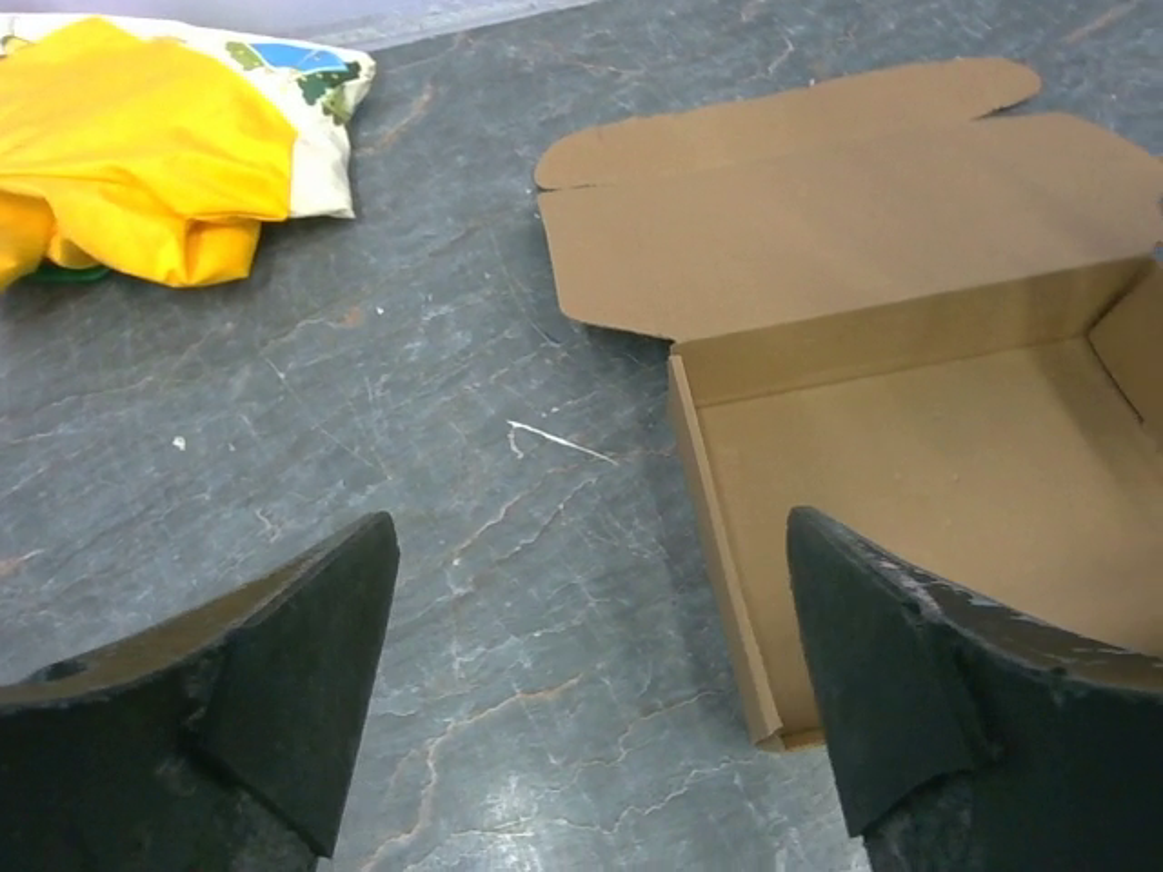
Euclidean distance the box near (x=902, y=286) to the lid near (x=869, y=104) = 21.2 centimetres
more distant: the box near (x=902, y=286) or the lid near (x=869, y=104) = The lid
